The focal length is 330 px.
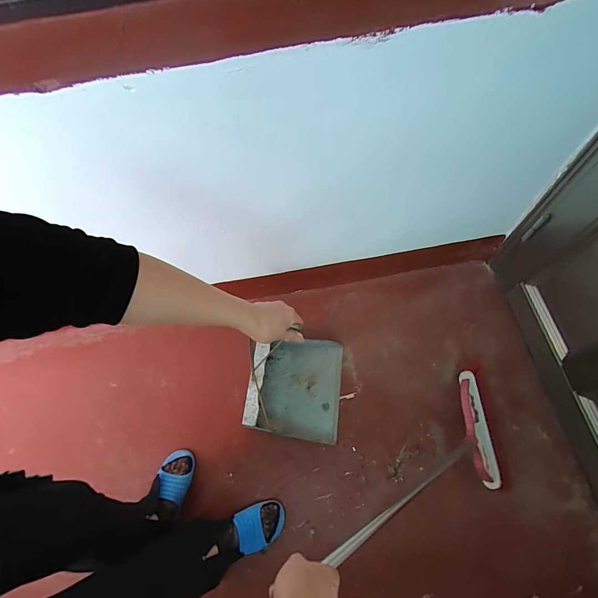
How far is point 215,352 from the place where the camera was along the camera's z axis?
1.072 metres

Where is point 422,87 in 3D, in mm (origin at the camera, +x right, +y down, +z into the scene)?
(216, -368, 575)

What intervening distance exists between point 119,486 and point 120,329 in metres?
0.474

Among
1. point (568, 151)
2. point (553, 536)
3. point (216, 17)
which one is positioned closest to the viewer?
point (216, 17)

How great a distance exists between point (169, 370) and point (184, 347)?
0.271 ft

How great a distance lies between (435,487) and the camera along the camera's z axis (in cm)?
86.8

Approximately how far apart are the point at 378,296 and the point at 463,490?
606 millimetres

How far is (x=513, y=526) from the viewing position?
2.729 feet

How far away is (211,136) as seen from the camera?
59.0 cm

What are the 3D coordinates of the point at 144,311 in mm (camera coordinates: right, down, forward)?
(-170, 14, 367)

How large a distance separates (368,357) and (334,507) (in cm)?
42.6

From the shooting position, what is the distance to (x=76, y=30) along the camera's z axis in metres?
0.537

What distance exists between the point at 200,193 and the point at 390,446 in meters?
0.828

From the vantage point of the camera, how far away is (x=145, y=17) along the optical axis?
1.727 ft

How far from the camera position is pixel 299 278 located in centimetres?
105.8

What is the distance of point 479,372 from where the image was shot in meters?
0.926

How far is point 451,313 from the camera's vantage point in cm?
107.9

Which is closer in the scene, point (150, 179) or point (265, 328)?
point (265, 328)

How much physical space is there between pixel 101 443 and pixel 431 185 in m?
1.159

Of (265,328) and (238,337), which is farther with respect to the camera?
(238,337)

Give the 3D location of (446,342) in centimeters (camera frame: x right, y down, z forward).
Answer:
(46.4, 13.8, 103.1)

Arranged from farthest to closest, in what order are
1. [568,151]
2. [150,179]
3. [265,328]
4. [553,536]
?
[553,536] → [568,151] → [150,179] → [265,328]

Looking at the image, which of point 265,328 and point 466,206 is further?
point 466,206
